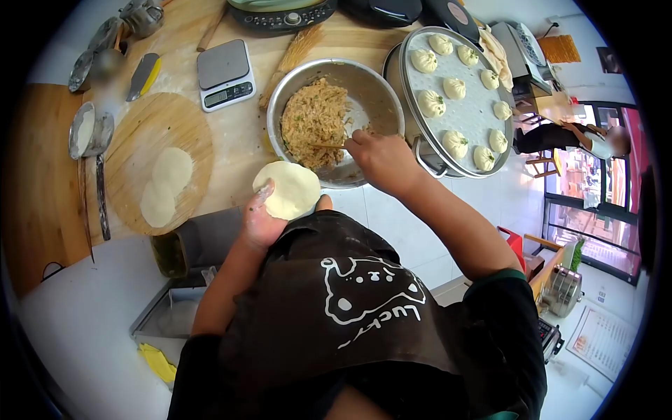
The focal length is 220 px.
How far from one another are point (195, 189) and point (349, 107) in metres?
0.405

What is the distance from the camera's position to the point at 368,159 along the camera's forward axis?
0.988 ft

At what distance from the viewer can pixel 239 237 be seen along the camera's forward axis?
14.40 inches

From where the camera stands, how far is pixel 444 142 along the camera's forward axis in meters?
0.415

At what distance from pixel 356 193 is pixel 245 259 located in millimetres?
1096

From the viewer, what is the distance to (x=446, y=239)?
29.5 centimetres

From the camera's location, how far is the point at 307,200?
401 millimetres

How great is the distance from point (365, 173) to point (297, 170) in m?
0.116

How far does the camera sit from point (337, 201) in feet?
4.404

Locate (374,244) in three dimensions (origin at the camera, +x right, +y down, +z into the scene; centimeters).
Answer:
(9.5, 4.9, 42.5)

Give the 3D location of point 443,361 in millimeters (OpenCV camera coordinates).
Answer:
(103, 125, 139)

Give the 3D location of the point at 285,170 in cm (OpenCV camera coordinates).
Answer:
(-7.1, -8.4, 35.3)

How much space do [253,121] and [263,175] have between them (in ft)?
0.571

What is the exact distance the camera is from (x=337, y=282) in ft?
0.791

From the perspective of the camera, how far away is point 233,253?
357mm

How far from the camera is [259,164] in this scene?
45.1 centimetres

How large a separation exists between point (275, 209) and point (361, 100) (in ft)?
1.039

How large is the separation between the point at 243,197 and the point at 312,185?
17.8 centimetres
